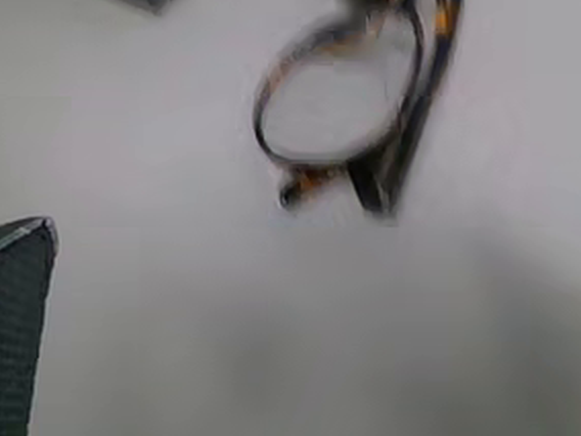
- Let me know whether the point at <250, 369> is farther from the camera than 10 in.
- nope
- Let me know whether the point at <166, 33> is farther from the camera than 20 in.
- nope
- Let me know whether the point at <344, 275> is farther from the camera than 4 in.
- yep
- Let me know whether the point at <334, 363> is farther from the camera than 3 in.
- yep
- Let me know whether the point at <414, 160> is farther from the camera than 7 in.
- yep
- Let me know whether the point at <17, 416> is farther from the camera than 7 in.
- nope
